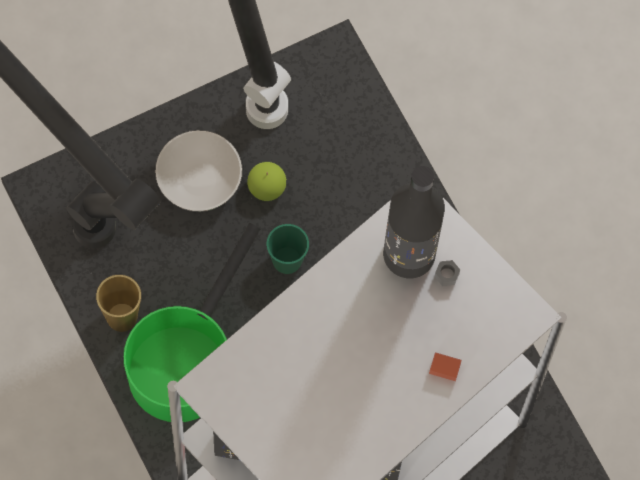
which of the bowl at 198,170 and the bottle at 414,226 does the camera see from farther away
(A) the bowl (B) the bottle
(A) the bowl
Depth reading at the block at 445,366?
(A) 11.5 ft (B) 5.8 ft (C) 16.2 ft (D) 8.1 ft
(A) 11.5 ft
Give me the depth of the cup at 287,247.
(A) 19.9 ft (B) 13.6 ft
(B) 13.6 ft
